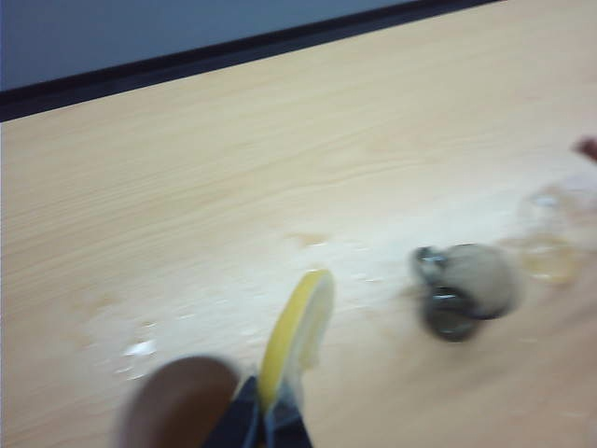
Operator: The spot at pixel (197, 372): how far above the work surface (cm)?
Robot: 8.2 centimeters.
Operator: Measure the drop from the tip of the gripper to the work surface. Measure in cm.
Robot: 22.9 centimeters.
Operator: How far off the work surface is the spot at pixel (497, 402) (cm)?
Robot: 0.0 centimeters.
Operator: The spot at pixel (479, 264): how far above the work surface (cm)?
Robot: 4.8 centimeters.
